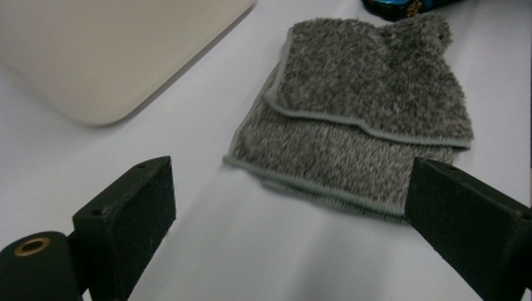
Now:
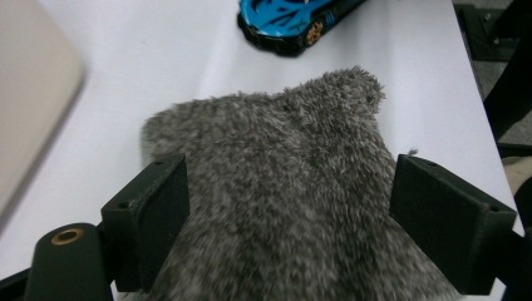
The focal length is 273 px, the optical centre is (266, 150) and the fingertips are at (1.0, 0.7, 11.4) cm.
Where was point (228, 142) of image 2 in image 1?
[342, 42]
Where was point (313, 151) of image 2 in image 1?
[392, 59]
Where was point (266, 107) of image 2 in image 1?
[371, 29]
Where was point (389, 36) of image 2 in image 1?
[471, 22]
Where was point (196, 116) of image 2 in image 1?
[326, 25]
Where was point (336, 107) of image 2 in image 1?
[417, 32]
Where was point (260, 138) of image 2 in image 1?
[361, 45]
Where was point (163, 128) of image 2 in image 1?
[304, 28]
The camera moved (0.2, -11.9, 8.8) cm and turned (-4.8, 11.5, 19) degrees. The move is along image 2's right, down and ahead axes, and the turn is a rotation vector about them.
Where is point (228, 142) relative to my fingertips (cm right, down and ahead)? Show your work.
Same point in image 1: (342, 42)
Lens distortion: small
Without the rotation = (342, 42) rotated by (4.8, -11.5, -19) degrees = (245, 7)
Disparity in y = 7 - 142 = -135 px
Pixels from centre = 7 - 150 = -143 px
Depth = (focal length * move down - pixels from centre * move ahead) / disparity = (273 * (-11.9) - (-143) * 8.8) / (-135) = (-3248.7 - (-1258.4)) / (-135) = -1990.3 / (-135) = 14.7 cm
Right of the camera = (x - centre x) * depth / focal length = (228 - 266) * 14.7 / 273 = -2.0 cm
Down from the camera = (y - centre y) * depth / focal length = (142 - 150) * 14.7 / 273 = -0.4 cm
From the fingertips = (right, down, depth) - fingertips = (-2.0, -0.4, 14.7) - (1.0, 0.7, 11.4) = (-3.0, -1.1, 3.3) cm
Between the fingers? no
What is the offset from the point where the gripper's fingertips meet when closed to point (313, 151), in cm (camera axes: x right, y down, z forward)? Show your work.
Same point in image 1: (392, 59)
Lens distortion: small
Without the rotation = (392, 59) rotated by (4.8, -11.5, -19) degrees = (296, 12)
Disparity in y = 12 - 151 = -139 px
Pixels from centre = 12 - 150 = -138 px
Depth = (focal length * move down - pixels from centre * move ahead) / disparity = (273 * (-11.9) - (-138) * 8.8) / (-139) = (-3248.7 - (-1214.4)) / (-139) = -2034.3 / (-139) = 14.6 cm
Right of the camera = (x - centre x) * depth / focal length = (313 - 266) * 14.6 / 273 = 2.5 cm
Down from the camera = (y - centre y) * depth / focal length = (151 - 150) * 14.6 / 273 = 0.1 cm
From the fingertips = (right, down, depth) - fingertips = (2.5, 0.1, 14.6) - (1.0, 0.7, 11.4) = (1.5, -0.6, 3.2) cm
Between the fingers? no
